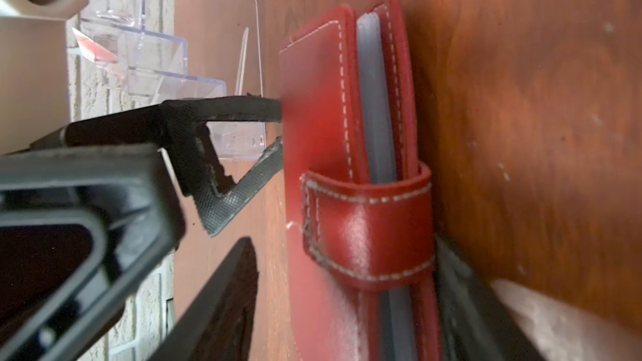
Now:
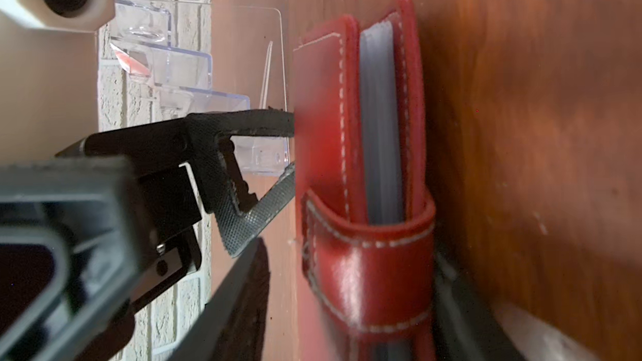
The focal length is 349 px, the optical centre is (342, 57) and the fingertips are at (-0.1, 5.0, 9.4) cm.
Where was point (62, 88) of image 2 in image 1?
[34, 78]
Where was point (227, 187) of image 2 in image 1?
[205, 171]
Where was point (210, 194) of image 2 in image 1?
[187, 178]
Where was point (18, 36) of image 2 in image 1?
out of view
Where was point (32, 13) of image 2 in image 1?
[5, 1]
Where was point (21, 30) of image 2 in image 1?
out of view
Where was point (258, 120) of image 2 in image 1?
[236, 106]
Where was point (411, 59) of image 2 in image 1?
[400, 43]
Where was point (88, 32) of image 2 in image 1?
[61, 19]
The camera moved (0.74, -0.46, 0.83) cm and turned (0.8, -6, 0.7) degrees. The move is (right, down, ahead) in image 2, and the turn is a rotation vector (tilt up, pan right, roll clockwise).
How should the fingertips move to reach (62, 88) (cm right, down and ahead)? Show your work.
Match in image 1: (34, 78)
Lens distortion: small
Corrected for the turn = (34, 78) rotated by (-0.8, 6, -0.7) degrees = (94, 84)
Parallax in x = 94 - 62 = 32 px
Pixels from centre = 94 - 342 = -248 px
Depth = (focal length * move right - pixels from centre * move ahead) / parallax = (349 * 0.74 - (-248) * 0.83) / 32 = (258.26 - (-205.84)) / 32 = 464.1 / 32 = 14.5 cm
Right of the camera = (x - centre x) * depth / focal length = (62 - 342) * 14.5 / 349 = -11.6 cm
Down from the camera = (y - centre y) * depth / focal length = (88 - 57) * 14.5 / 349 = 1.3 cm
From the fingertips = (right, down, depth) - fingertips = (-11.6, 1.3, 14.5) - (-0.1, 5.0, 9.4) = (-11.5, -3.7, 5.1) cm
Between the fingers? no
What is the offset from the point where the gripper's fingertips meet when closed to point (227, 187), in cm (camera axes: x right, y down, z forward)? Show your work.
Match in image 1: (205, 171)
Lens distortion: small
Corrected for the turn = (205, 171) rotated by (-0.8, 6, -0.7) degrees = (247, 174)
Parallax in x = 247 - 227 = 20 px
Pixels from centre = 247 - 342 = -95 px
Depth = (focal length * move right - pixels from centre * move ahead) / parallax = (349 * 0.74 - (-95) * 0.83) / 20 = (258.26 - (-78.85)) / 20 = 337.11 / 20 = 16.9 cm
Right of the camera: about -5.6 cm
Down from the camera: about 5.9 cm
From the fingertips = (right, down, depth) - fingertips = (-5.6, 5.9, 16.9) - (-0.1, 5.0, 9.4) = (-5.5, 0.9, 7.5) cm
Between the fingers? no
